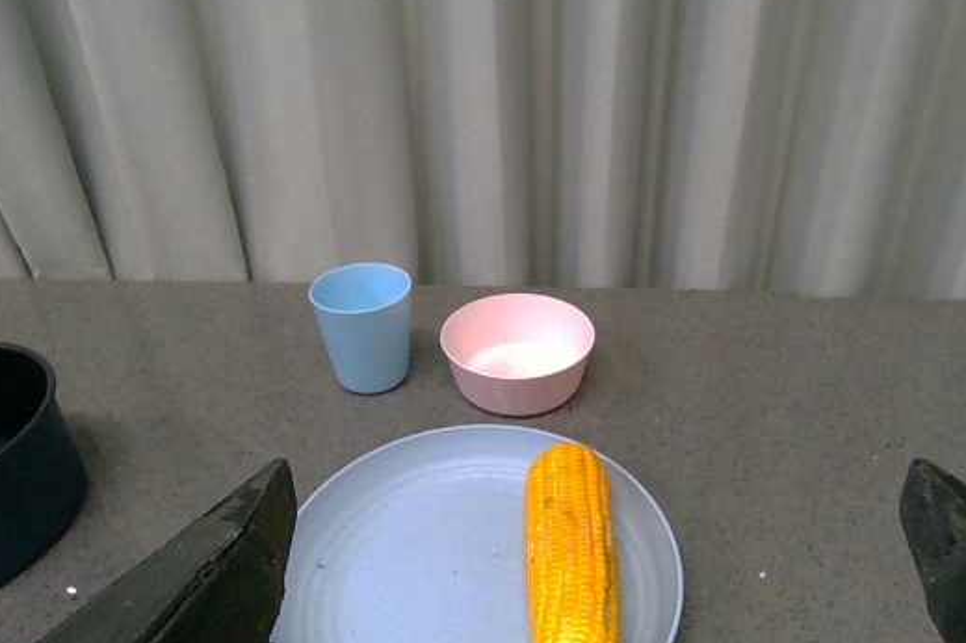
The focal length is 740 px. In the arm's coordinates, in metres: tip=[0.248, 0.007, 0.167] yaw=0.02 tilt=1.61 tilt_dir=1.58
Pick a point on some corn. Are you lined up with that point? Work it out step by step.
Corn: pixel (573, 577)
Going straight down, the gripper lands: below the picture
Gap right in the picture ≈ 0.012 m
Gap up in the picture ≈ 0.185 m
Picture right, in the arm's axes = (cos(yaw), sin(yaw)) = (cos(0.02), sin(0.02)) = (1.000, 0.020)
Picture up, in the arm's axes = (-sin(yaw), cos(yaw)) = (-0.020, 1.000)
Move = gap right × picture right + gap up × picture up = 0.012 × (1.000, 0.020) + 0.185 × (-0.020, 1.000) = (0.008, 0.185) m
Goal = tip + move = (0.248, 0.007) + (0.008, 0.185) = (0.256, 0.192) m
Distance to move = √(0.008² + 0.185²) = 0.185 m
Lined up (within 0.02 m)? 0.185 ≥ 0.02, so no
